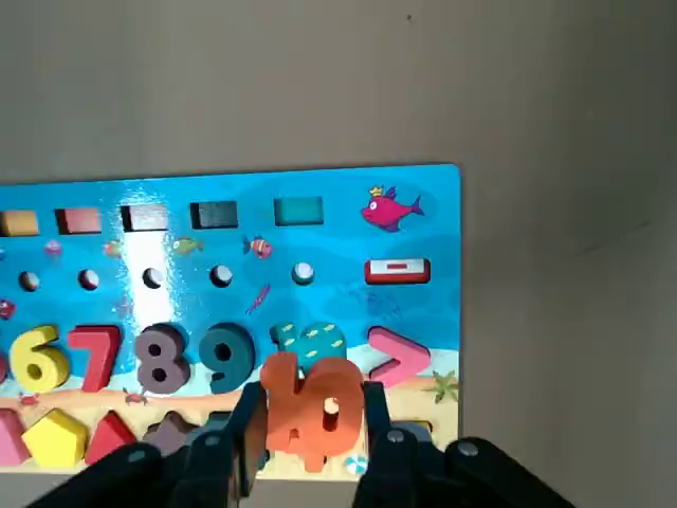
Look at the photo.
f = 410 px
### Give the depth of the spot at pixel (270, 51) relative to the camera. In centimeters, please.
19.7

### Give the depth of the spot at pixel (275, 270) relative to the camera. In centimeters, please.
21.5

### Give the depth of the spot at pixel (492, 440) relative to the camera. In centimeters, please.
22.8

